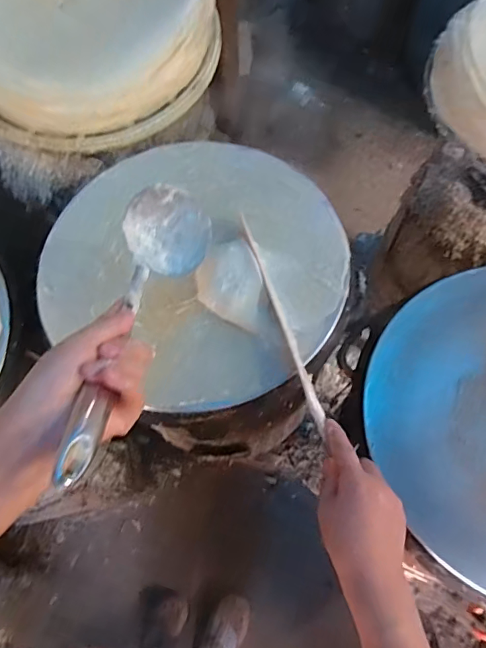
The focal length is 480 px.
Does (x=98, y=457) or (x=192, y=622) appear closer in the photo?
(x=98, y=457)

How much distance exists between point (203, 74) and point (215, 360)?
46.2cm

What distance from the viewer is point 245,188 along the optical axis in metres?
0.626

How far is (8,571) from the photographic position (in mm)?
1049

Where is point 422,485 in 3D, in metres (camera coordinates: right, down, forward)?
(0.190, 0.171, 0.515)

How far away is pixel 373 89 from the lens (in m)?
1.839

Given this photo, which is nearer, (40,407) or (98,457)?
(40,407)

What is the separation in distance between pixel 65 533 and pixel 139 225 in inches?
43.65

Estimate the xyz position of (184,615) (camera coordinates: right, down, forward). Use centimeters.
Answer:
(-14.6, 72.9, 118.5)

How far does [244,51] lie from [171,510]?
156.6cm

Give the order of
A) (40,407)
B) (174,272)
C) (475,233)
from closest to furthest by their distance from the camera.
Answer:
(40,407) < (174,272) < (475,233)

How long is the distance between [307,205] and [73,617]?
1.213m

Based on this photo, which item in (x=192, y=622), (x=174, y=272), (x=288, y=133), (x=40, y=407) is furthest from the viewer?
(x=288, y=133)

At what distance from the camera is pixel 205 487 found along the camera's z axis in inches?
50.29

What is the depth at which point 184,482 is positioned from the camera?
1299 millimetres

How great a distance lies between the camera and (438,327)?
0.575 m

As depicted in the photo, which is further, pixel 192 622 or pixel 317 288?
pixel 192 622

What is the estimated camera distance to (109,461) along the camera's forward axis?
3.251 ft

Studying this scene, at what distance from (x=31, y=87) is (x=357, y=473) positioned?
2.140 ft

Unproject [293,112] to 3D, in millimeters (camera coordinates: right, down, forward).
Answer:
(178, -755, 1755)

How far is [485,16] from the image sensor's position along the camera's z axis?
69.3 centimetres

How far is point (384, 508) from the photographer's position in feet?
1.363

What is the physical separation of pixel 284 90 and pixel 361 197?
49.4 cm
